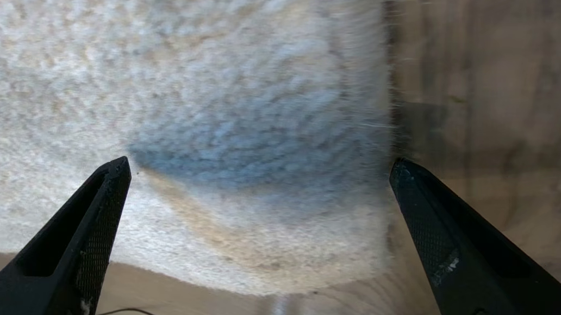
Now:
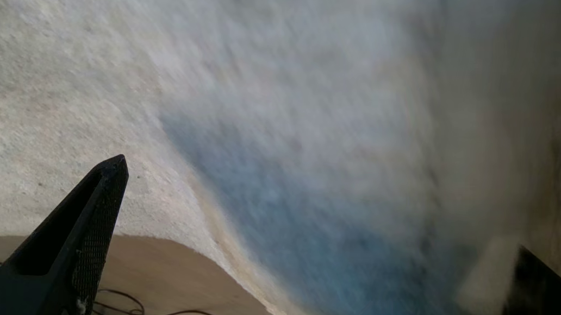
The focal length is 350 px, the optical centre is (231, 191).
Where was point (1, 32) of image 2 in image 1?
out of view
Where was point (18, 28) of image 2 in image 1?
out of view
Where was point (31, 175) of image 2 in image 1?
out of view
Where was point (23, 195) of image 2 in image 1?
out of view
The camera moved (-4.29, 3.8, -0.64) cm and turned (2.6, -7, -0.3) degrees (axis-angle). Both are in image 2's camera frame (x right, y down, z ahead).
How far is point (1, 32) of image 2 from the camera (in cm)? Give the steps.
Same point in image 1: out of view, so can't triangulate
Depth: about 16.4 cm
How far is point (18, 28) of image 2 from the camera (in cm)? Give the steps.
Same point in image 1: out of view, so can't triangulate
Depth: about 15.9 cm
